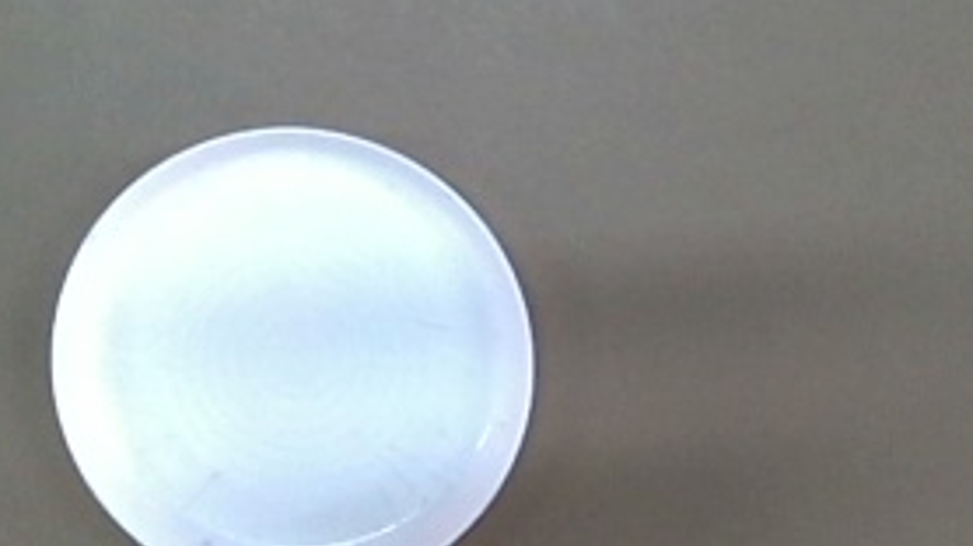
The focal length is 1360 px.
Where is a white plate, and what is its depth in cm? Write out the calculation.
Location: (292, 320)
Opposite edges: (54, 364), (530, 364)
Apparent size = 530 − 54 = 476 px
Real size ≈ 18.3 cm
Depth = focal length × real size ÷ apparent size = 1360 × 18.3 ÷ 476 = 52.3 cm
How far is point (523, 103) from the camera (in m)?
0.52
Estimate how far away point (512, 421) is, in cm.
52.8
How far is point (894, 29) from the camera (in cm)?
51.9
